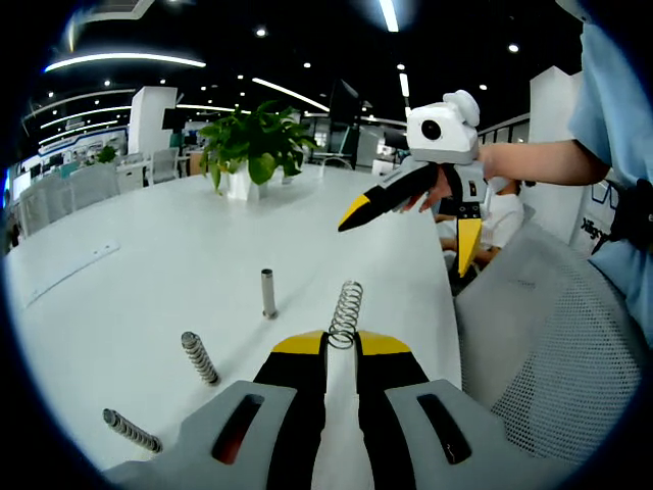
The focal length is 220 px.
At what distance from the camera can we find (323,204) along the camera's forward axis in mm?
662

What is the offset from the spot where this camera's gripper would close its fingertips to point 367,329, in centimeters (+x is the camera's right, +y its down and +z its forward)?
(3.2, 4.1, 10.6)

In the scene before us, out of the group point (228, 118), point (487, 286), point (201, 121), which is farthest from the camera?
point (201, 121)

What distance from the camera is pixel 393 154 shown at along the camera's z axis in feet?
16.461

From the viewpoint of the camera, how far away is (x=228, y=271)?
28.2 centimetres

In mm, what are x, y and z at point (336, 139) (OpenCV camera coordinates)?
(22, -2461, 4976)

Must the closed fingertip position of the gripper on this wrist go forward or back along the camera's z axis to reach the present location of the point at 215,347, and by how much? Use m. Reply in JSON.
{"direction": "forward", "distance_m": 0.049}

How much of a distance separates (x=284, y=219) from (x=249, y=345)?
0.352 m

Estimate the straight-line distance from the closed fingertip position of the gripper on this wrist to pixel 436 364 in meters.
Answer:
0.137

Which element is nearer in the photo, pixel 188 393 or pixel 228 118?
pixel 188 393

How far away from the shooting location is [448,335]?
0.704 ft

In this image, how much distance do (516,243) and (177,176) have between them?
344.6cm

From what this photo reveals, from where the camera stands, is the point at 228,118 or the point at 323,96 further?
the point at 323,96

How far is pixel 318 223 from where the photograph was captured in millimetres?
503

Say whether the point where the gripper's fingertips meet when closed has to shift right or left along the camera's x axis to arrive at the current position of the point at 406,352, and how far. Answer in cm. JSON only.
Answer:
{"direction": "right", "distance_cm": 2.8}

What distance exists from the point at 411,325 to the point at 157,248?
42.8 cm

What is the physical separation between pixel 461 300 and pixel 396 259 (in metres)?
0.147

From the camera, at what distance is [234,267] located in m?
0.291

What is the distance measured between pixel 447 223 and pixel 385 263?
834mm

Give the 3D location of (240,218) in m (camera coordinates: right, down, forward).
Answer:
(-0.221, -0.045, 0.468)

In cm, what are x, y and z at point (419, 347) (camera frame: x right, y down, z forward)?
(9.1, 11.8, 19.9)

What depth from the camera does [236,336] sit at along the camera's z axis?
18.4 centimetres

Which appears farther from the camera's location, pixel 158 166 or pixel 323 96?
pixel 323 96

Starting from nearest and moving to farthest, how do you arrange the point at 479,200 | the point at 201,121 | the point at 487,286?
1. the point at 479,200
2. the point at 487,286
3. the point at 201,121

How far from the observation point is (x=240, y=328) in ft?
0.642

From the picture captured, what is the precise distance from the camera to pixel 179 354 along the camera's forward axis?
0.142 metres

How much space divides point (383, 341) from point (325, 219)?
1.478 ft
